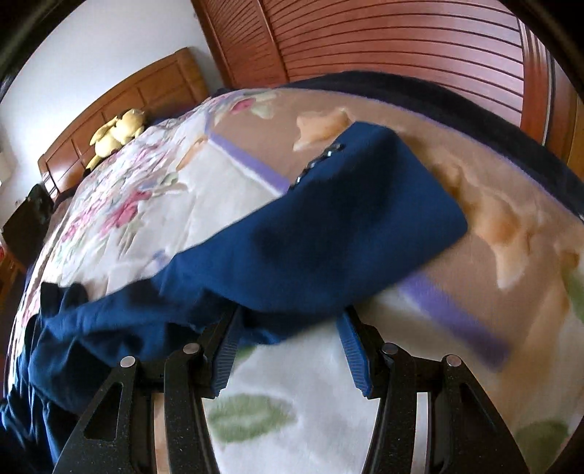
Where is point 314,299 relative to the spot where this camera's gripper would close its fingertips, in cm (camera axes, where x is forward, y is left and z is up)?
(-3.0, -1.0, 1.3)

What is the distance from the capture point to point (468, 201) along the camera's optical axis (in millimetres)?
107

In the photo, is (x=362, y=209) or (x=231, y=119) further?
(x=231, y=119)

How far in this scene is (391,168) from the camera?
0.11 metres

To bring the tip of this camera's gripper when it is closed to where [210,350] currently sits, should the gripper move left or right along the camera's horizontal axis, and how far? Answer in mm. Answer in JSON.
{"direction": "left", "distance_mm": 30}

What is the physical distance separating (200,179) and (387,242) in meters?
0.25

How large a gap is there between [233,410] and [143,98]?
1698 millimetres

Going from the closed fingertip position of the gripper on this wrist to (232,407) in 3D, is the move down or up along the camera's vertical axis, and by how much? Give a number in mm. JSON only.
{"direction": "down", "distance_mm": 51}

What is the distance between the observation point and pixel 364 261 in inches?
3.96

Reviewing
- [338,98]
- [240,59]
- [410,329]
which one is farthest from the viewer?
[240,59]

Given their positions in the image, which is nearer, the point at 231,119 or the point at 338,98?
the point at 338,98

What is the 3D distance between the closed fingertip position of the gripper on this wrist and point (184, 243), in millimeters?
137

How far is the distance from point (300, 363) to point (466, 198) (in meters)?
0.14

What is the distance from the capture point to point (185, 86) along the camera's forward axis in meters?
1.10

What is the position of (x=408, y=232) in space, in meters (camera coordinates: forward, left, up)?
(0.099, -0.058, 0.007)

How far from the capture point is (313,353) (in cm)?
10.5

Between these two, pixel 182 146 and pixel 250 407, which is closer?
pixel 250 407

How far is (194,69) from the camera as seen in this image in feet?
3.52

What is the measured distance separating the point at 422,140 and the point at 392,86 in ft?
0.41

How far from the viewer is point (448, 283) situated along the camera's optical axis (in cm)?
9.3

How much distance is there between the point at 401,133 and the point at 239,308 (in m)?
0.18

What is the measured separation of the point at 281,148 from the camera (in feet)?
0.69

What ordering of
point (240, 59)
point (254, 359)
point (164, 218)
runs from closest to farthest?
point (254, 359), point (164, 218), point (240, 59)

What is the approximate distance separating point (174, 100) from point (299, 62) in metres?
1.12

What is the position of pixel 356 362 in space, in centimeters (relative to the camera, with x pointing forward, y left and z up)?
(7.6, -2.6, -4.5)

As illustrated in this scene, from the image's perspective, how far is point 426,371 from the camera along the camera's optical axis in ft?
0.20

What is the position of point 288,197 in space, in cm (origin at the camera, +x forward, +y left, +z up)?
(10.7, 0.1, 2.4)
